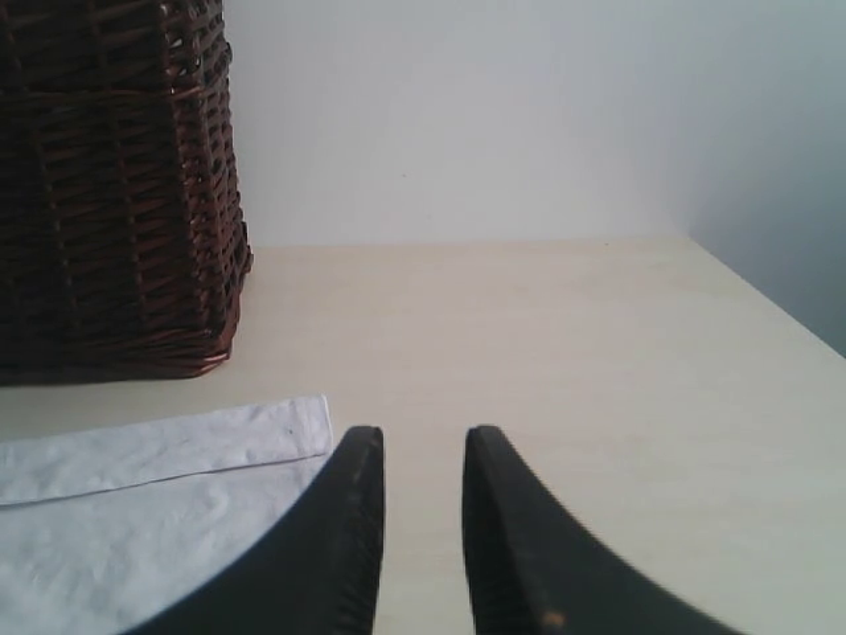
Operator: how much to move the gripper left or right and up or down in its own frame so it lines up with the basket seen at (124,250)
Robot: left 0.190 meters, down 0.053 meters
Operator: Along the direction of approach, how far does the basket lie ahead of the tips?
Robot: 0.312 meters
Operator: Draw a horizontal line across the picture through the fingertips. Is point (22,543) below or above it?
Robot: below
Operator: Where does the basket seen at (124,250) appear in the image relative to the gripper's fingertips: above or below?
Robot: above
